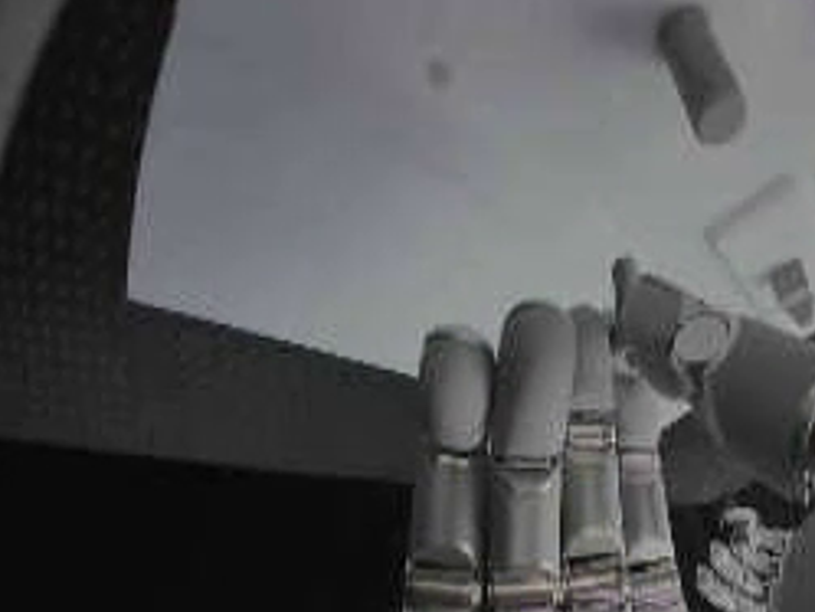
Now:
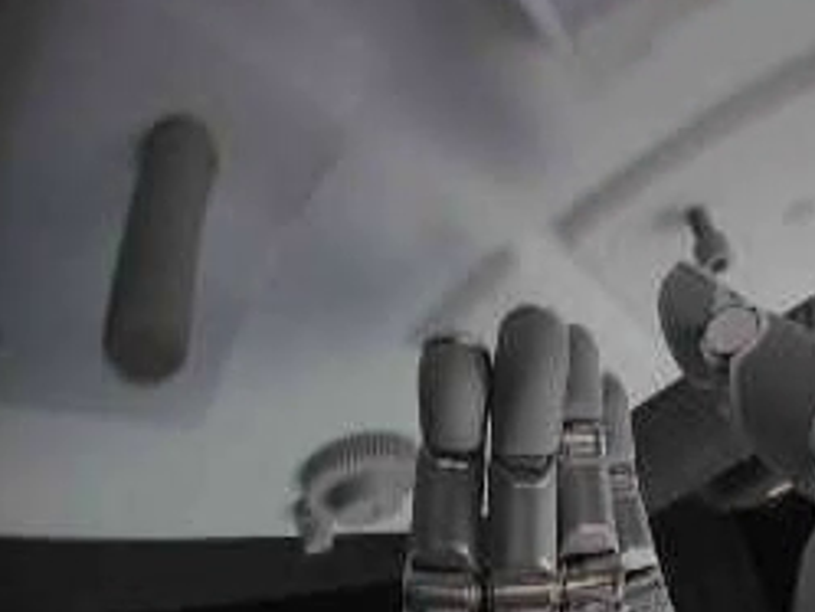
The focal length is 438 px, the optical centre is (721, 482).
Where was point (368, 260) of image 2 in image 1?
[707, 157]
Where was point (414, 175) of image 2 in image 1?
[761, 107]
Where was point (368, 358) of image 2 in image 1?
[666, 237]
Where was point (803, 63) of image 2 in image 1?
out of view
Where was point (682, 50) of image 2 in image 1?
out of view
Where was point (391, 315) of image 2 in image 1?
[698, 205]
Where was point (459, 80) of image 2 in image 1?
[807, 58]
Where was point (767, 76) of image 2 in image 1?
out of view
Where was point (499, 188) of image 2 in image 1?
[800, 131]
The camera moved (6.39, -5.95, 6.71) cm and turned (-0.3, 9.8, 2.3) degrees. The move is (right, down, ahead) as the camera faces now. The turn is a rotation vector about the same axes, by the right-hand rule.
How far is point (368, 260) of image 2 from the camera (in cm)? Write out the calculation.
Match in image 1: (707, 157)
Lens distortion: too large to triangulate
Depth ≈ 9.6 cm
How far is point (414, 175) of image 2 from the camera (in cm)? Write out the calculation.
Match in image 1: (761, 107)
Lens distortion: too large to triangulate
Depth ≈ 8.5 cm
